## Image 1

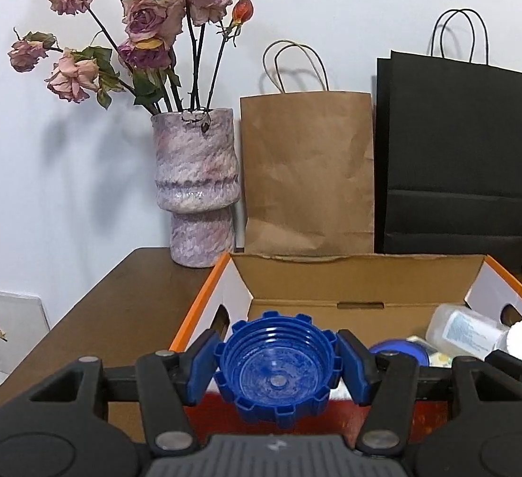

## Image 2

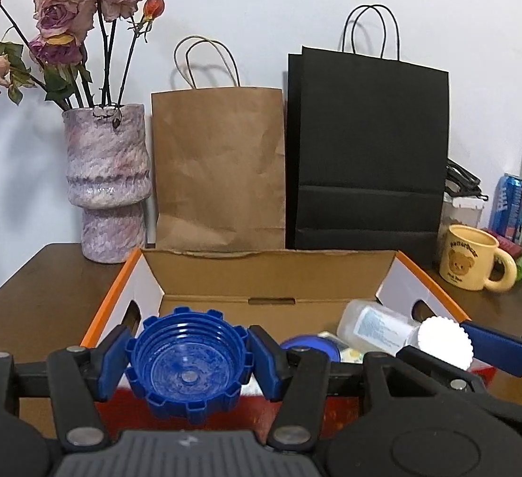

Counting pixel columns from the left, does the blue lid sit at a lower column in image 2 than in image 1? yes
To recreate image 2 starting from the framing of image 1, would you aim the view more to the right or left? right
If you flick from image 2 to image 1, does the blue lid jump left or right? right
